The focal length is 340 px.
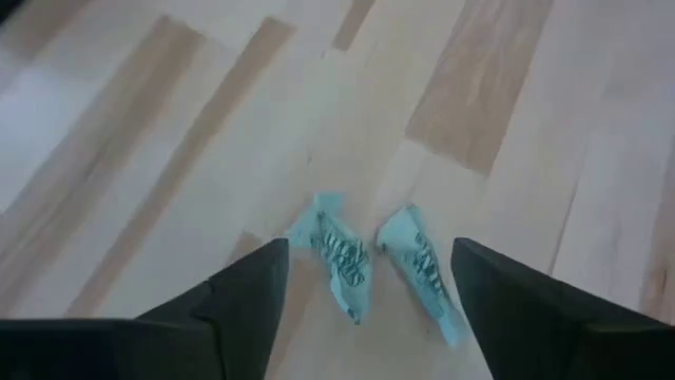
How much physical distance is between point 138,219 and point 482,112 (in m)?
0.17

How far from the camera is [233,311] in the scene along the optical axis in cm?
6.5

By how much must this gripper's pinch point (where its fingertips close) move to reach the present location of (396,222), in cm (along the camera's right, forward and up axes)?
(1.4, 4.1, 0.5)

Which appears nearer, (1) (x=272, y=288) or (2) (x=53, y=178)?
(1) (x=272, y=288)

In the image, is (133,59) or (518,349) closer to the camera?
(518,349)

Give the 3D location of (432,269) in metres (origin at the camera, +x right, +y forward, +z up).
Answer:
(0.040, 0.144, -0.033)

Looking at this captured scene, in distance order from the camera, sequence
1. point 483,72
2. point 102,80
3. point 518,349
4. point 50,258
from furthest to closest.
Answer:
1. point 483,72
2. point 102,80
3. point 50,258
4. point 518,349

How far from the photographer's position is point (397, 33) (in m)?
0.18

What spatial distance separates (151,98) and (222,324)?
0.13 m

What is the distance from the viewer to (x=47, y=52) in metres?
0.15

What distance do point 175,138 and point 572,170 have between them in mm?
194

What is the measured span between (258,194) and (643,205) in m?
0.19

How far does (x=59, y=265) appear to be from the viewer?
134 millimetres

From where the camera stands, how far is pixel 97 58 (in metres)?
0.16

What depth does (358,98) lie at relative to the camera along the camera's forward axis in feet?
0.55

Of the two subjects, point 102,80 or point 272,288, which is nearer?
point 272,288

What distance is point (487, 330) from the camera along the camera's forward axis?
0.09m

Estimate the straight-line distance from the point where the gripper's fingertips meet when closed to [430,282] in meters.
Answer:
0.05

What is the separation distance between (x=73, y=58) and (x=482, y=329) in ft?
0.65

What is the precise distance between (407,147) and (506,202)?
5.5 centimetres

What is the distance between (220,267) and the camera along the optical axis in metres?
0.14

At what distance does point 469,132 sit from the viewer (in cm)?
17.2

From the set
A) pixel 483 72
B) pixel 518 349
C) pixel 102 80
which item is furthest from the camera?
pixel 483 72

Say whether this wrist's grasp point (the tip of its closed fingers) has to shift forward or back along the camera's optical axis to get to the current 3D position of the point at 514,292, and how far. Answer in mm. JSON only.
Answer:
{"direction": "back", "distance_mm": 34}

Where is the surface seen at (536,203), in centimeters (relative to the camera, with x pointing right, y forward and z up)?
(9.7, 16.7, -0.5)

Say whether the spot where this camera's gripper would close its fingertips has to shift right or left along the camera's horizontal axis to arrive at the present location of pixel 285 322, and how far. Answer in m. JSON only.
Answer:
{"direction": "left", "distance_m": 0.032}

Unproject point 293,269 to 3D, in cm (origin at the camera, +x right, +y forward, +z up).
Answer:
(-1.9, 14.5, -3.3)
